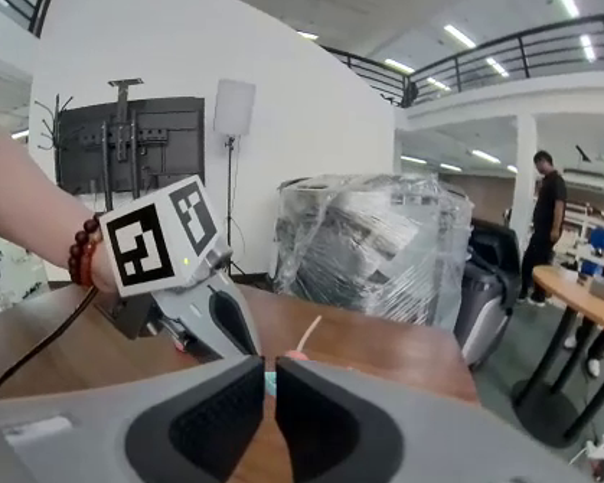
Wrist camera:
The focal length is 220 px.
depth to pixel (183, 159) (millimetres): 1367
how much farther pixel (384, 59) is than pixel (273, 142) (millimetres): 2113
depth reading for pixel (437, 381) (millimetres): 303
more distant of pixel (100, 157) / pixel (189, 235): pixel (100, 157)
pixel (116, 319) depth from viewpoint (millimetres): 149
